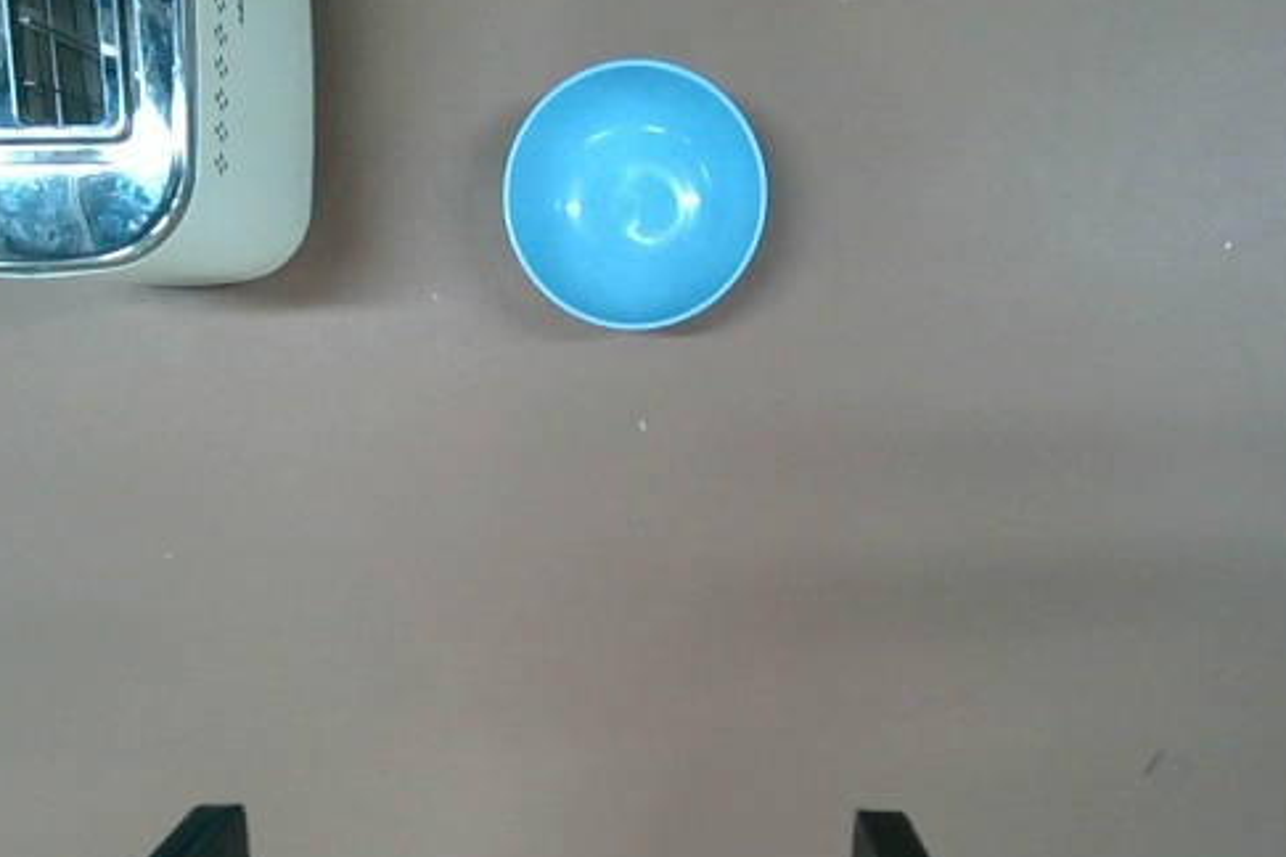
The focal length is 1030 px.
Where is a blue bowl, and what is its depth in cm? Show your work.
Location: (639, 189)
Edge pixels: (635, 62), (635, 329)
Span in the image = 329 - 62 = 267 px
Physical span ≈ 13.6 cm
Depth = focal length · physical span / span in the image = 1030 · 13.6 / 267 = 52.5 cm
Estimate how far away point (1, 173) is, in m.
0.413
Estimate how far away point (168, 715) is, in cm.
63.4
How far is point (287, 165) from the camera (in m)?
0.516
